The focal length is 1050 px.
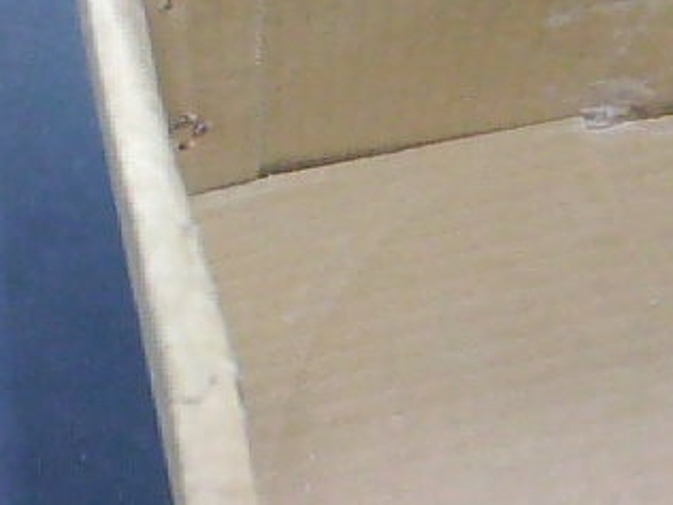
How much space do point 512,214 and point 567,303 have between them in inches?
1.32

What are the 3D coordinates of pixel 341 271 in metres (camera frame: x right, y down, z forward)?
(0.002, 0.006, 0.322)

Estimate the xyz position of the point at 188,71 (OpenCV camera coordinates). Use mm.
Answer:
(-40, -49, 283)

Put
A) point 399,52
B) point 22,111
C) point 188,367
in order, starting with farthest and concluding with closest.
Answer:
point 22,111 → point 399,52 → point 188,367

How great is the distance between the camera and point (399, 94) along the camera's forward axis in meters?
0.32

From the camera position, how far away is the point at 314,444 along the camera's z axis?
0.30 meters

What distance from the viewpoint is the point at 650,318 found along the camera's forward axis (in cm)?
32.3

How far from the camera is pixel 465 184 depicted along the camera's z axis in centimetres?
34.1

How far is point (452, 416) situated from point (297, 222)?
7.9 centimetres

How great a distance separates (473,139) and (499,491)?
0.389 feet

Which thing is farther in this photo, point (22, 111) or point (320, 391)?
point (22, 111)

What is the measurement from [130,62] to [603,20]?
219 millimetres

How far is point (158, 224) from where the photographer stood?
0.11m

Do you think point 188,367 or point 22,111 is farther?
point 22,111

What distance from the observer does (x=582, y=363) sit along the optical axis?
12.29 inches

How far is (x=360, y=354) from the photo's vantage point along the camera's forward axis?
30.7 cm

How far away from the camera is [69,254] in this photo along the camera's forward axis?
16.20 inches

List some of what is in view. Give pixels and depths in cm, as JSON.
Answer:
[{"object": "carton", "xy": [573, 440], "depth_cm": 29.9}]
